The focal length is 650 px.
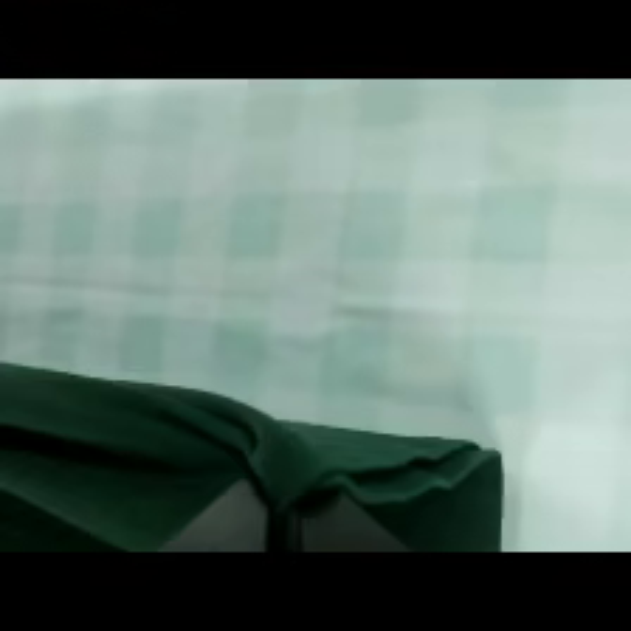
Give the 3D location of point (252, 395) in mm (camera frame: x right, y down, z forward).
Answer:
(-14, 28, 404)

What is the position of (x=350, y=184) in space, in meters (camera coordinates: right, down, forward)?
(0.046, -0.099, 0.385)

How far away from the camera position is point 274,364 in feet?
1.308

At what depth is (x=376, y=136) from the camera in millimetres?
380

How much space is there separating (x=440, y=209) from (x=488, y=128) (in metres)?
0.049

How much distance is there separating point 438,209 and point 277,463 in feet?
0.724

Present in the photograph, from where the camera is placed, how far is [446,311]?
354 mm

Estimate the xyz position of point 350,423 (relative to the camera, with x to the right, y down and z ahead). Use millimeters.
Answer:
(44, 42, 373)

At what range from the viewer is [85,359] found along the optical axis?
1.540 feet

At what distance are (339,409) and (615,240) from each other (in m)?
0.167

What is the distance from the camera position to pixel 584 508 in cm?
31.4

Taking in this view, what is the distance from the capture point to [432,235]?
1.186 ft

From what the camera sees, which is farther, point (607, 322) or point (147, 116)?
point (147, 116)

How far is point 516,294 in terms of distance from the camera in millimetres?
339

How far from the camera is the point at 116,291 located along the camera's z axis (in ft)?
1.514

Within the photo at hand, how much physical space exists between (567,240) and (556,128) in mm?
60

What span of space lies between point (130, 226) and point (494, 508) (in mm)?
303

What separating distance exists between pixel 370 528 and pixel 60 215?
1.377 ft

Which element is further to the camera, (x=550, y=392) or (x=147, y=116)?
(x=147, y=116)

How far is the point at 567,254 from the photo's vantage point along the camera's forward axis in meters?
0.328
